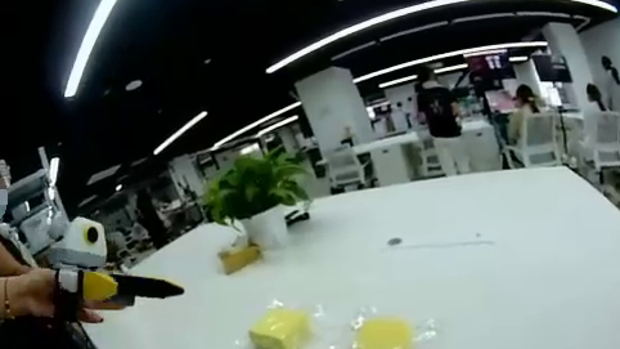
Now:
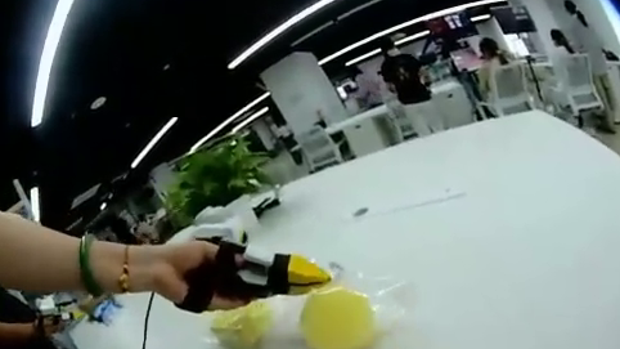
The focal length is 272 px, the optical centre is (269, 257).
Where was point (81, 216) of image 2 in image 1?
[96, 194]
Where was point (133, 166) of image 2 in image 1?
[155, 153]
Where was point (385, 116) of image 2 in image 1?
[413, 144]
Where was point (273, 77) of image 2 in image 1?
[307, 88]
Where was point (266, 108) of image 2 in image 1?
[295, 117]
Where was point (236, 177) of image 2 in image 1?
[275, 186]
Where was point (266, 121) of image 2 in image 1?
[293, 129]
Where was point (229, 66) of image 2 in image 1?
[267, 70]
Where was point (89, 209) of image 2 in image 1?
[105, 188]
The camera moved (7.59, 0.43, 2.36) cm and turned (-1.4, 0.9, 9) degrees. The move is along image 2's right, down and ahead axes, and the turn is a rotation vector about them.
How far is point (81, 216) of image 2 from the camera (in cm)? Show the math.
Match in image 1: (96, 194)
Lens distortion: too large to triangulate
Estimated depth ≈ 456.0 cm
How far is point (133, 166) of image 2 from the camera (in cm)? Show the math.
Match in image 1: (155, 153)
Lens distortion: too large to triangulate
Estimated depth ≈ 486.9 cm
